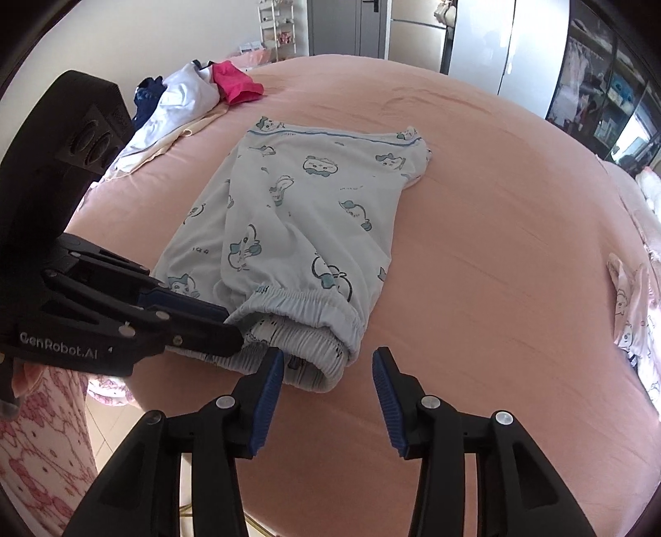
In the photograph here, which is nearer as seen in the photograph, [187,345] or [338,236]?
[187,345]

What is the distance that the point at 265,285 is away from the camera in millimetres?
146

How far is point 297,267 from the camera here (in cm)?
15.8

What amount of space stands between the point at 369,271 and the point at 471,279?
3.55 inches

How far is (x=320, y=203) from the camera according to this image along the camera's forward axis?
0.213m

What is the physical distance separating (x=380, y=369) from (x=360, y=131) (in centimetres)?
35.5

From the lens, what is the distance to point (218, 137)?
13.33 inches

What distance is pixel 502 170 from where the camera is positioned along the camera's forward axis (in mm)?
292

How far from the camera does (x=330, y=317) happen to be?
0.128 meters

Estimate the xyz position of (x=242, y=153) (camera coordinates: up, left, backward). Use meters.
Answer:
(0.170, 0.112, -0.281)

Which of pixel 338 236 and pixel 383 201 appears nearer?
pixel 338 236

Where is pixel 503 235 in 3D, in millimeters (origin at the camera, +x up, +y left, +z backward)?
(52, -180, -216)

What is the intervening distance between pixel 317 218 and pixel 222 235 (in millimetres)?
85

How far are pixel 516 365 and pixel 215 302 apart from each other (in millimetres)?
229

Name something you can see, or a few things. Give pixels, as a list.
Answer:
- pink-patterned sleeve [41, 434]

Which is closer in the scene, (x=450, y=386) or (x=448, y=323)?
(x=450, y=386)

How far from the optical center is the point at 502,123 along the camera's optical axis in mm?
439

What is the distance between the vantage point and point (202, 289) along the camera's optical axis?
17.5 cm
